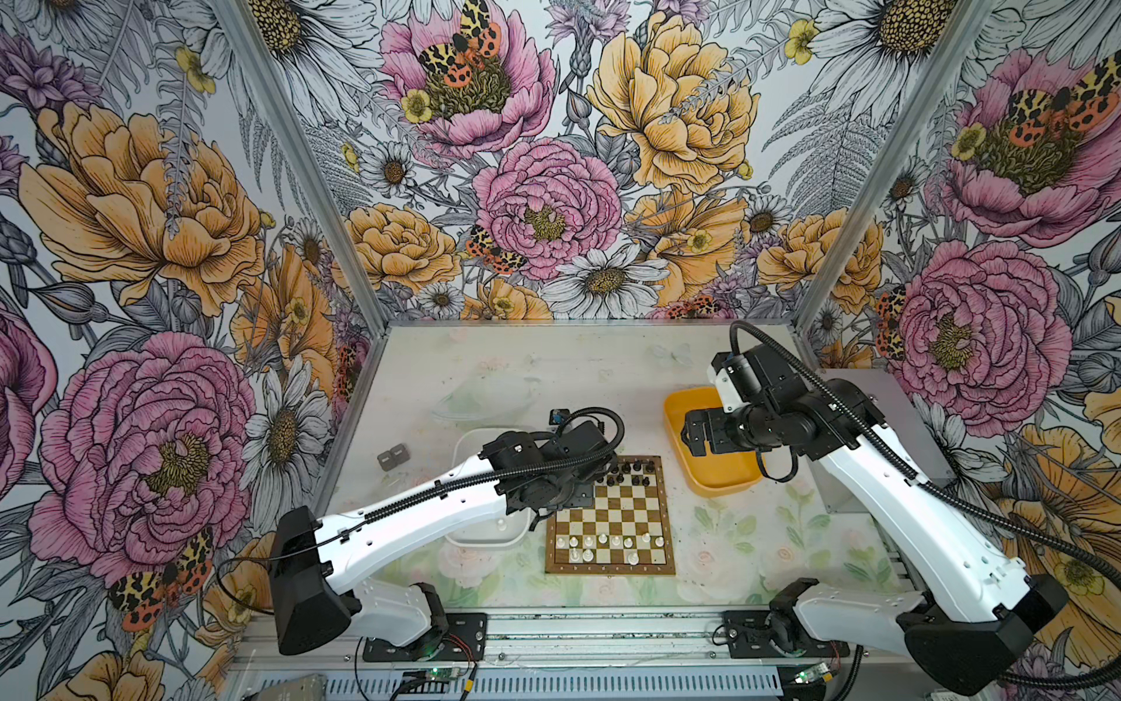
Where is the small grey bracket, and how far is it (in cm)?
(399, 454), 96.2 cm
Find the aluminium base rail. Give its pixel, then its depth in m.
(518, 638), 0.766 m
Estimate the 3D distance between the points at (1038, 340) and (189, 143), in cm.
129.0
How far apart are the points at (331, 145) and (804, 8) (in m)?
0.922
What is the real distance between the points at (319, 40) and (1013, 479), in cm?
136.0
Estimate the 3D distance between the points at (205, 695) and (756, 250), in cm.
136.9
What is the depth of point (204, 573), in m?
0.678
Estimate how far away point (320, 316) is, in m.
1.007
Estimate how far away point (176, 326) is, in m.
0.634
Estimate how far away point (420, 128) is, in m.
0.893
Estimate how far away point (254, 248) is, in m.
0.795
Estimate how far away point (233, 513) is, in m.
0.737
